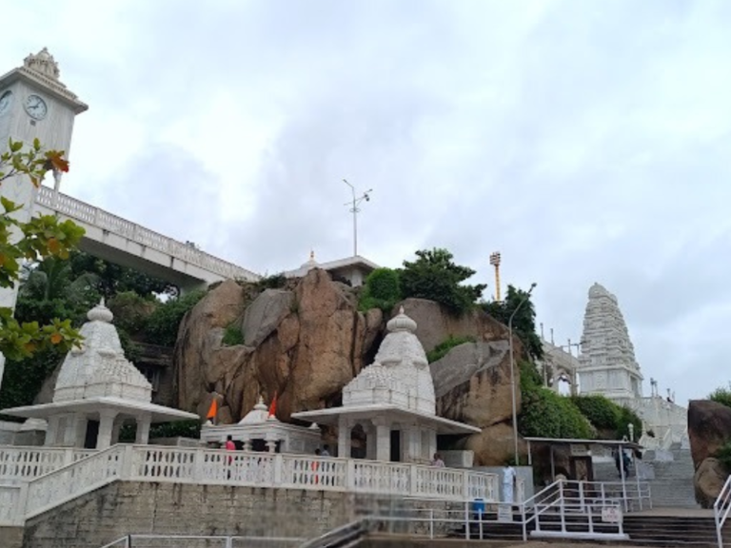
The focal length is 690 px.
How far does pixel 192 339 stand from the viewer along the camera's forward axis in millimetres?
27912

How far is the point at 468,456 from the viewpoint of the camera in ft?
72.7

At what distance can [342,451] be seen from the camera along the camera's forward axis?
21008 millimetres

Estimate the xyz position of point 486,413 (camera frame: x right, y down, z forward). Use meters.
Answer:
(4.01, 4.63, 23.29)

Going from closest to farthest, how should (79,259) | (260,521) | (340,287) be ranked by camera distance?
(260,521)
(340,287)
(79,259)

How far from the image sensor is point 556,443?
23521mm

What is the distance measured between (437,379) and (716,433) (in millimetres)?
8598

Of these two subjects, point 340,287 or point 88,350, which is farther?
point 340,287

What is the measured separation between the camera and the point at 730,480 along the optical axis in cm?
1499

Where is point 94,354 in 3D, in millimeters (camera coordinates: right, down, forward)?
(-8917, 2653, 22391)

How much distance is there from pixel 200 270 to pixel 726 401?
85.6 ft

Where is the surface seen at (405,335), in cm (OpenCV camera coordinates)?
(135, 206, 2338)

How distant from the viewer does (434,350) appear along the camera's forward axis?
87.0 ft

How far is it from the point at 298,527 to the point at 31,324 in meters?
4.59

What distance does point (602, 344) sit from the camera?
46.0 meters

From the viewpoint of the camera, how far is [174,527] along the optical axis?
1446 cm

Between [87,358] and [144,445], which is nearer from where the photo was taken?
[144,445]

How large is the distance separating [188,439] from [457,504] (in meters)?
10.9

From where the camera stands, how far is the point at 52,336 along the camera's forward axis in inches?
268

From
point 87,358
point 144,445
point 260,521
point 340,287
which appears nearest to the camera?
point 260,521

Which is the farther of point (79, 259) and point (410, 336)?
point (79, 259)

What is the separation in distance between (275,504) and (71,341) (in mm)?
4629

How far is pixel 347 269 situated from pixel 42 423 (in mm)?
18199
